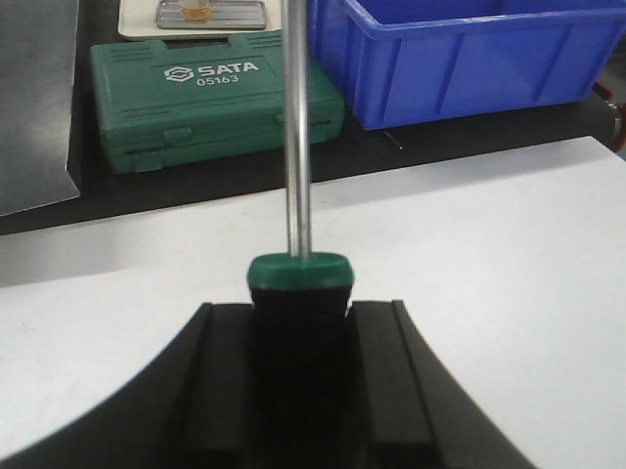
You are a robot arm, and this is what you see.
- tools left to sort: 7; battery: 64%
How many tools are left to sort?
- 7 tools
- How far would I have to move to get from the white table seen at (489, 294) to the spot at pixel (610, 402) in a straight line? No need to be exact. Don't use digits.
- sixteen centimetres
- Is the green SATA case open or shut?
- The green case is shut.
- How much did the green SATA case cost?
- Can't tell from the photo.
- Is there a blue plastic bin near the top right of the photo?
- Yes, a blue plastic bin is there.
